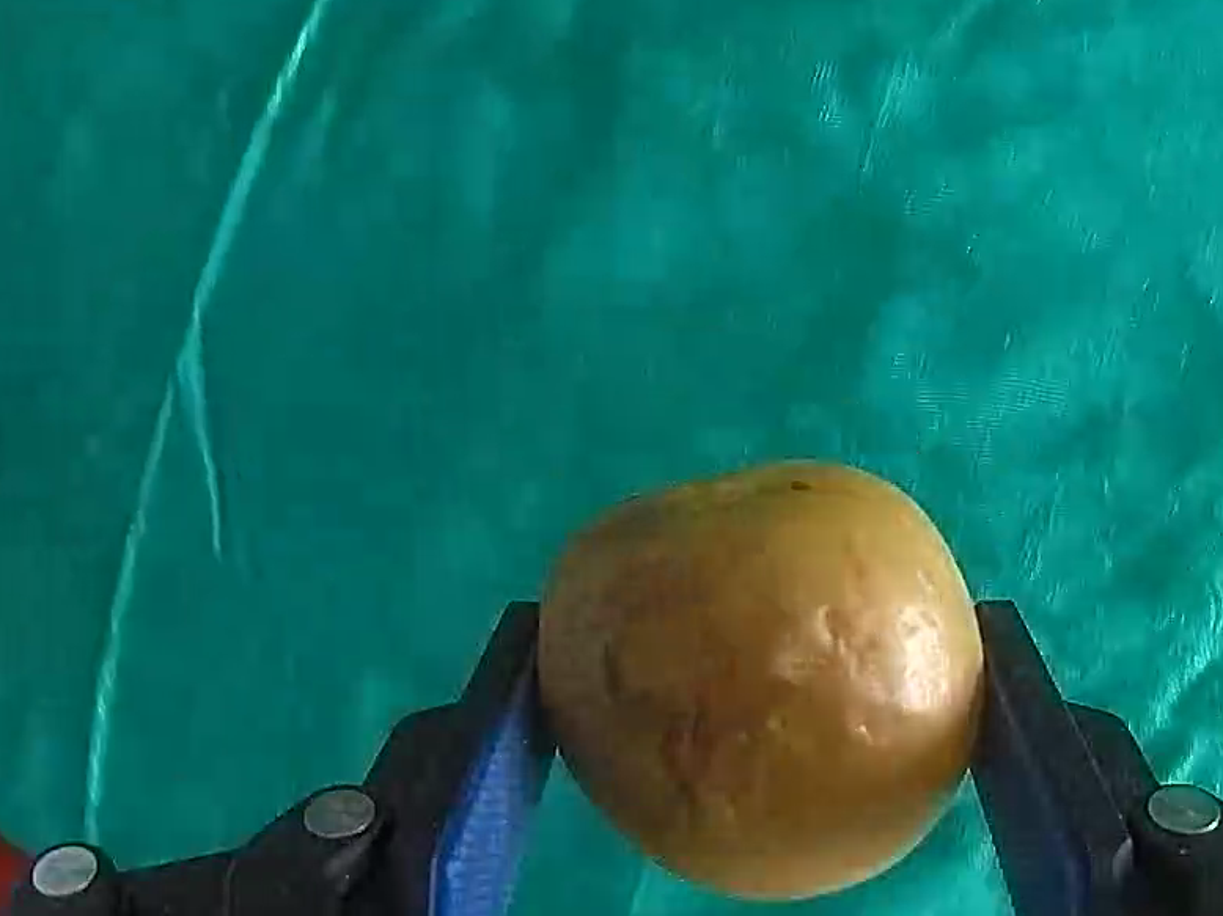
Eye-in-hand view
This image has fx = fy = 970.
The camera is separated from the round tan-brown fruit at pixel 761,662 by 4 inches.
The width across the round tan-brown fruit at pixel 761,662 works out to 2 inches.
